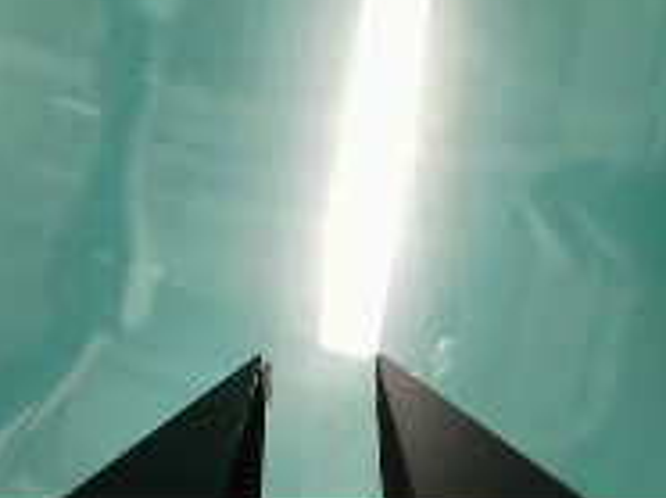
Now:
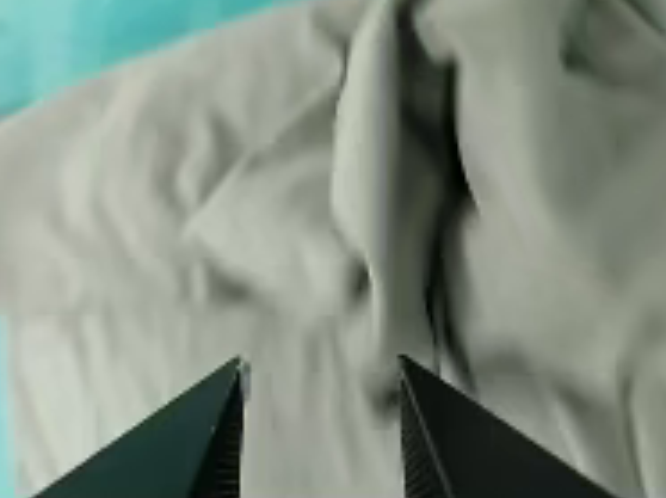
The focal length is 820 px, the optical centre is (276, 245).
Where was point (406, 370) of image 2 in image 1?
on the gripper
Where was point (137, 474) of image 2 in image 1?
on the gripper
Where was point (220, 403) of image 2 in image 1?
on the gripper
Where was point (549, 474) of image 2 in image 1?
on the gripper
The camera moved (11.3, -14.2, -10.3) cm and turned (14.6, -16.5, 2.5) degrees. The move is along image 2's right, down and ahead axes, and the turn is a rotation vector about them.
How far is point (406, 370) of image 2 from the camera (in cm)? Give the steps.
In image 1: it moves with the camera, so can't triangulate
Depth ≈ 18.5 cm
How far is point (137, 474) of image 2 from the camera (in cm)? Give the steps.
In image 1: it moves with the camera, so can't triangulate
Depth ≈ 13.6 cm
